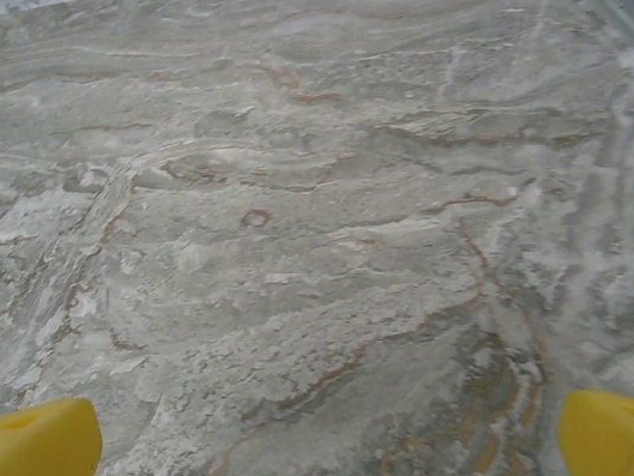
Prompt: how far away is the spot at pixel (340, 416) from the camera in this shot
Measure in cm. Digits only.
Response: 17

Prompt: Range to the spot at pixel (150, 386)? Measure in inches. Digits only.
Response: 7

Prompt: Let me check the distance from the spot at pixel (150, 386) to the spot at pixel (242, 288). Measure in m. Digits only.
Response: 0.05

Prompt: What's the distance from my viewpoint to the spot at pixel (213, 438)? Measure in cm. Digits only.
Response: 17

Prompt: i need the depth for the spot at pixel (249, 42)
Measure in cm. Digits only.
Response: 32

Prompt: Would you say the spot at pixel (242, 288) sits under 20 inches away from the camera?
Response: Yes.

